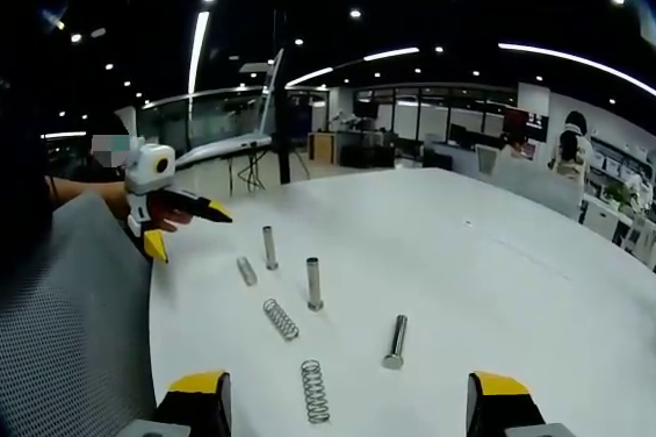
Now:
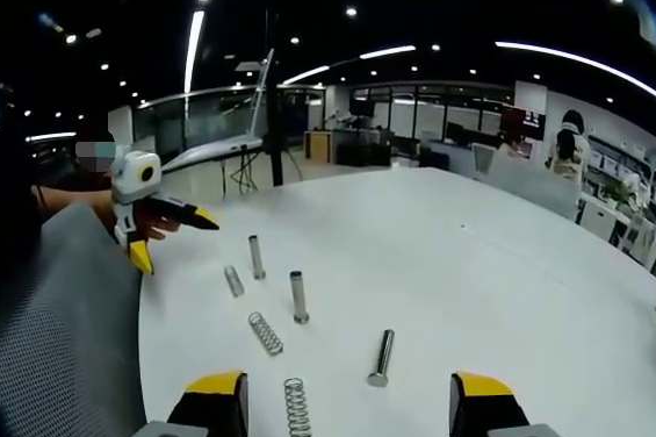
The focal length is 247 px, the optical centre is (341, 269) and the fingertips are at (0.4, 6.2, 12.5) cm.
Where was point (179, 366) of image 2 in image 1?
[190, 354]
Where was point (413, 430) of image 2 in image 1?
[429, 412]
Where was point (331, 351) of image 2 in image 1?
[346, 336]
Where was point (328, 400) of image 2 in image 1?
[344, 383]
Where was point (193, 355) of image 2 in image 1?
[205, 342]
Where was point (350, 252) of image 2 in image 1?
[359, 245]
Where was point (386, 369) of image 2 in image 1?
[400, 351]
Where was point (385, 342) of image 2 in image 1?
[399, 327]
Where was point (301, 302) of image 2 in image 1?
[316, 289]
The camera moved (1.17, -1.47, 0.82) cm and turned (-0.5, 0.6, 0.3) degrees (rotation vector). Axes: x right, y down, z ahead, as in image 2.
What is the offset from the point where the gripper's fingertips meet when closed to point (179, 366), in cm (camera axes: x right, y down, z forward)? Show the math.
In image 1: (190, 354)
Lens distortion: too large to triangulate
Depth by eye ~ 19.0 cm
Right of the camera ~ -15.9 cm
Down from the camera ~ 9.5 cm
From the fingertips = (right, down, depth) - fingertips = (-15.9, 9.5, 19.0) - (0.4, 6.2, 12.5) = (-16.3, 3.3, 6.5) cm
If I closed now, would that point be between the fingertips? no
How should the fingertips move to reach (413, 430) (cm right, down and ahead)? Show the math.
In image 1: (429, 412)
Lens distortion: too large to triangulate
Depth by eye ~ 15.2 cm
Right of the camera ~ 5.5 cm
Down from the camera ~ 12.2 cm
From the fingertips = (right, down, depth) - fingertips = (5.5, 12.2, 15.2) - (0.4, 6.2, 12.5) = (5.1, 6.0, 2.7) cm
If I closed now, would that point be between the fingertips? no
